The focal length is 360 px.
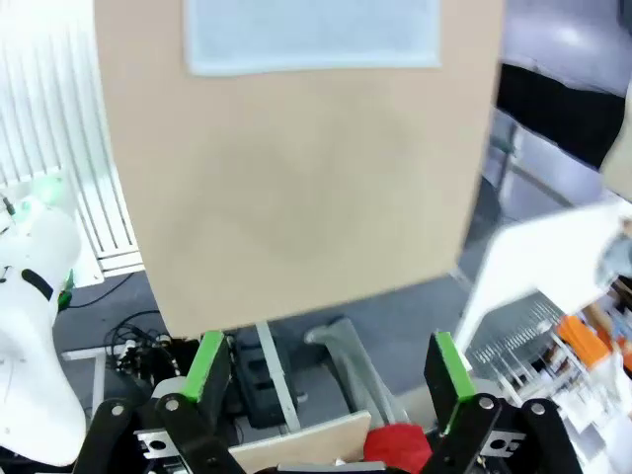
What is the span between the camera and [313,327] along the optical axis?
209.9 cm

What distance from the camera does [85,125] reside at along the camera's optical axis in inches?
18.23

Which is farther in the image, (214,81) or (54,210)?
(54,210)

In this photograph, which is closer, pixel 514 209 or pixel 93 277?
pixel 93 277

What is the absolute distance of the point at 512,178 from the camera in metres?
2.008

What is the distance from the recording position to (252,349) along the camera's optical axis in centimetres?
197.5

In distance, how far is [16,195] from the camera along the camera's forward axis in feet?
1.481

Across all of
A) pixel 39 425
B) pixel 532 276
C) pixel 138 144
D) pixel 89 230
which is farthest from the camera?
pixel 532 276

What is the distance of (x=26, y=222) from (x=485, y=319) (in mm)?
1101

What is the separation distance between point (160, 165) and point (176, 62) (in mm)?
132

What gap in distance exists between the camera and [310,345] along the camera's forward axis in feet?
7.172

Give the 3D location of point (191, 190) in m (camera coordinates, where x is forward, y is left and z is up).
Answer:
(0.453, 0.168, 0.072)

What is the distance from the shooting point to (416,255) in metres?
0.683

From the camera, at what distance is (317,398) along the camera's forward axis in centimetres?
261.5

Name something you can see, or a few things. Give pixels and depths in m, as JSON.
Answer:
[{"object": "towel", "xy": [310, 35], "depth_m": 0.390}]

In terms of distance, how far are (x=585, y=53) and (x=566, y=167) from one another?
0.868m

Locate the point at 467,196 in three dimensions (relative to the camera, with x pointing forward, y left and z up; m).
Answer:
(0.645, -0.289, 0.093)

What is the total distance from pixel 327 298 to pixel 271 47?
0.442 meters
